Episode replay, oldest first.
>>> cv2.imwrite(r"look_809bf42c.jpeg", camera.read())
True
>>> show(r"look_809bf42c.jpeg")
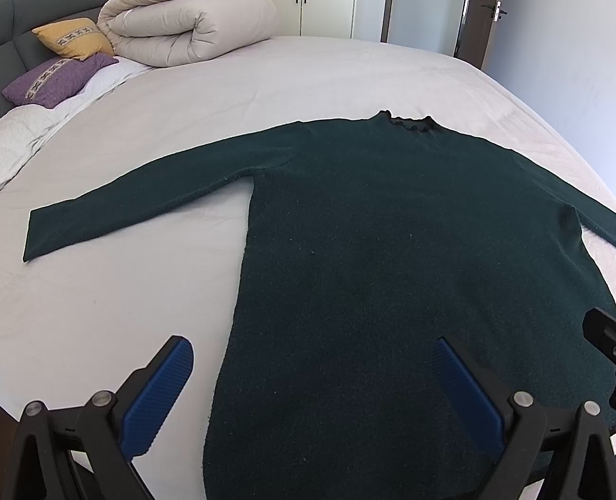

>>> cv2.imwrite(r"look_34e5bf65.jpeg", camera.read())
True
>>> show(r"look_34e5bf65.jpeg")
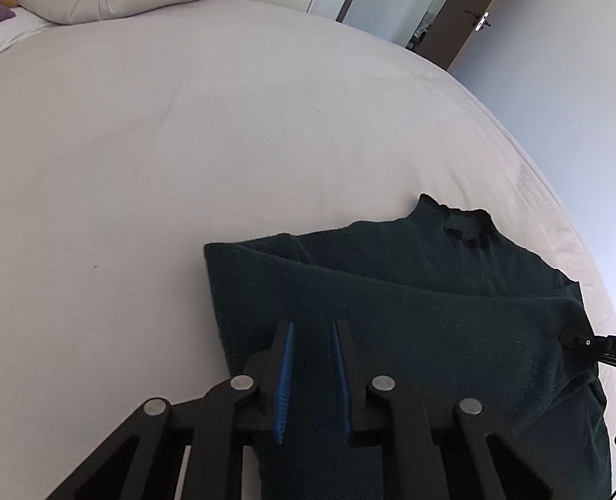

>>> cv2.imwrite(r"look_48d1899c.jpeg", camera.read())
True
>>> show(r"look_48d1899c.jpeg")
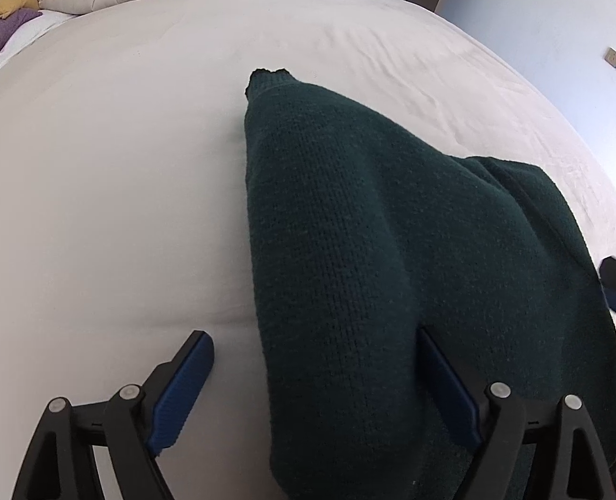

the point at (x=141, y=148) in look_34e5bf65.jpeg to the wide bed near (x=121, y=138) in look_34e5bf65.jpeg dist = 3 cm
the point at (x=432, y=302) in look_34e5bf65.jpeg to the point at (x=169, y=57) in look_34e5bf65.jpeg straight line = 46 cm
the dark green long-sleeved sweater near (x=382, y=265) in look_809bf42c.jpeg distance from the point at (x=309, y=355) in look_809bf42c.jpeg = 10 cm
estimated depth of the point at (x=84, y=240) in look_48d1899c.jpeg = 14 cm
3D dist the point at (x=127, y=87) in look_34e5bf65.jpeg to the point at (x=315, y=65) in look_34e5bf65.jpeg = 32 cm
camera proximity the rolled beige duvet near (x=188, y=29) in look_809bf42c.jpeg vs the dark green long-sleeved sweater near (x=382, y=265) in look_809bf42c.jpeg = The dark green long-sleeved sweater
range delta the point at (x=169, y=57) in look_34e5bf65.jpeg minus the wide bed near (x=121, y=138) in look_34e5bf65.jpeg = 12 cm
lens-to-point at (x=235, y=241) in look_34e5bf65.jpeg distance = 18 cm
